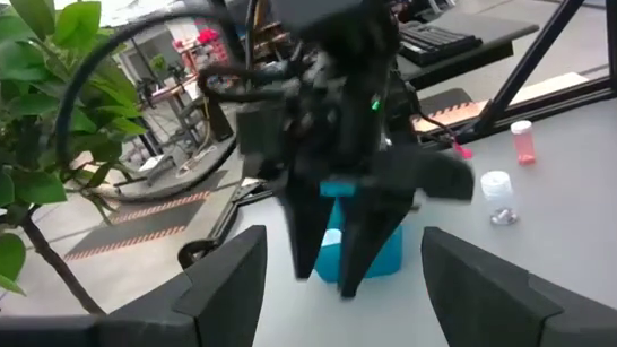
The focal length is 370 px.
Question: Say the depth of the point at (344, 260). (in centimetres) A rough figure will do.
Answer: About 23 centimetres from the camera.

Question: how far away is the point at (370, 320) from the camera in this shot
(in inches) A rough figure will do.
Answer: I'd say 16 inches.

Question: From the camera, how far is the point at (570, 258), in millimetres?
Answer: 362 millimetres, roughly.

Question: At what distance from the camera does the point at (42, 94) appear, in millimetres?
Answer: 203 millimetres.

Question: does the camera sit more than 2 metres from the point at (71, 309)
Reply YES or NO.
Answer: YES

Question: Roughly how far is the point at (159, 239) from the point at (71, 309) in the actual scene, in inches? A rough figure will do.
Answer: 29 inches

